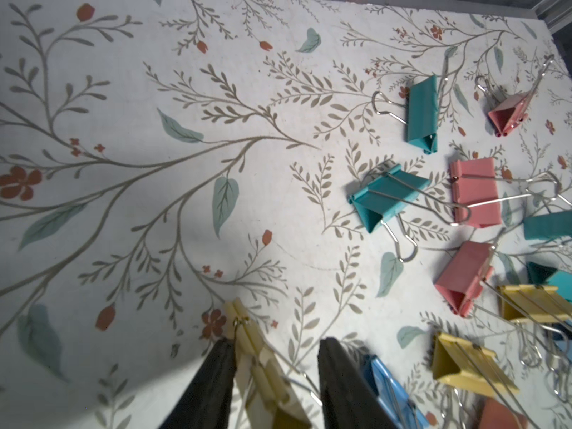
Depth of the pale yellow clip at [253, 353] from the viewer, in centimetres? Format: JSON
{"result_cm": 8.8}
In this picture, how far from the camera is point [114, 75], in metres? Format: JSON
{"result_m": 0.123}
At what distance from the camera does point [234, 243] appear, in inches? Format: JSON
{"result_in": 5.1}
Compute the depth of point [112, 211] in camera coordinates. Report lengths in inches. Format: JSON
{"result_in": 4.4}
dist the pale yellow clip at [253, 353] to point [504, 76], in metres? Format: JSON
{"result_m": 0.362}
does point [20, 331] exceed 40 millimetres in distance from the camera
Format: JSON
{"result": true}
